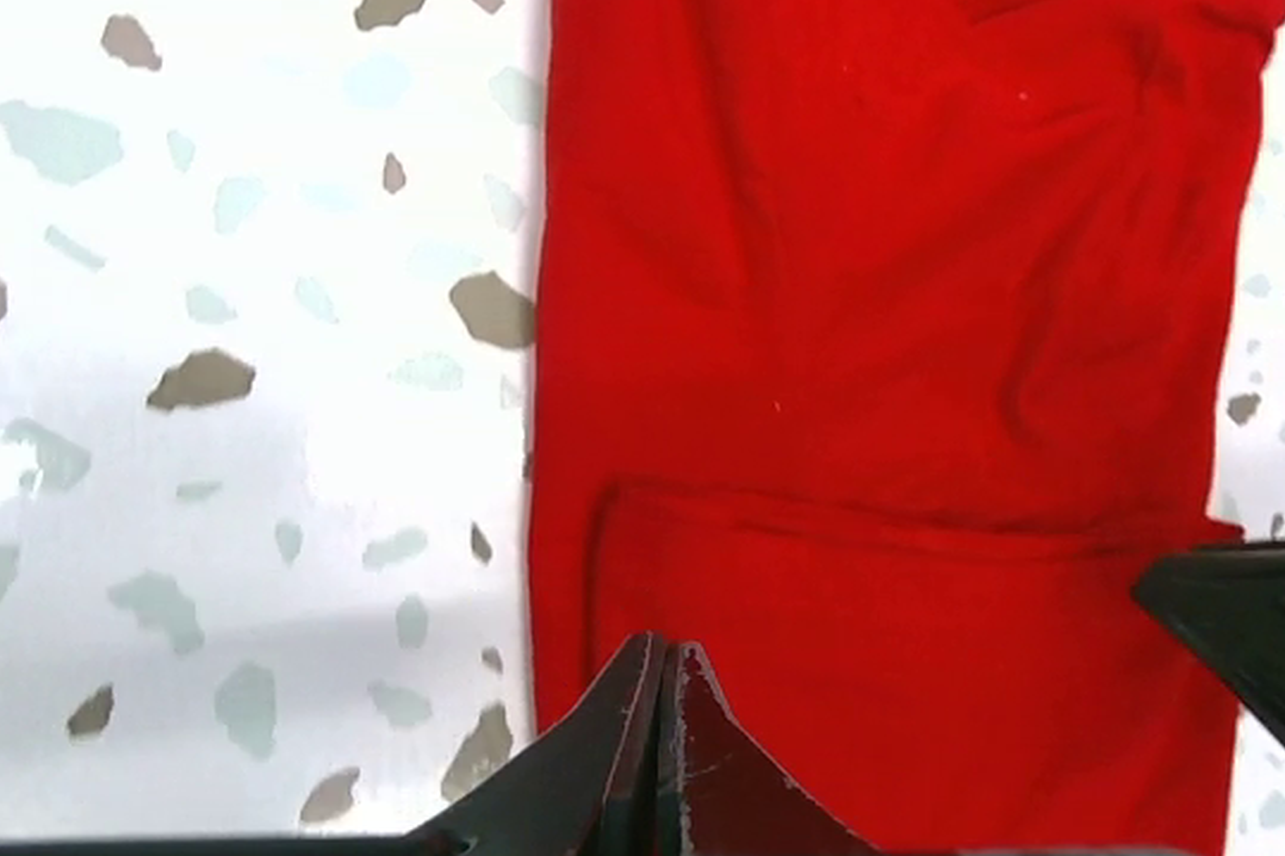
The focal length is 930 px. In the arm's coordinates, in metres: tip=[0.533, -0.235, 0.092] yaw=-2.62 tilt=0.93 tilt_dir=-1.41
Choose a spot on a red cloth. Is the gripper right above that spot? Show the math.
Red cloth: at (899, 184)
Going straight down, the gripper lands at: (539, 612)
Offset right in the picture ≈ 0.092 m
Offset up in the picture ≈ 0.110 m
Picture right, in the arm's axes = (cos(yaw), sin(yaw)) = (cos(-2.62), sin(-2.62)) = (-0.867, -0.498)
Picture up, in the arm's axes = (-sin(yaw), cos(yaw)) = (0.498, -0.867)
Move = offset right · picture right + offset up · picture up = 0.092 · (-0.867, -0.498) + 0.110 · (0.498, -0.867) = (-0.025, -0.141) m
Target = tip + move = (0.533, -0.235) + (-0.025, -0.141) = (0.508, -0.376) m
Distance to move = √((-0.025)² + (-0.141)²) = 0.143 m
Lined up (within 0.02 m)? 0.143 ≥ 0.02, so no
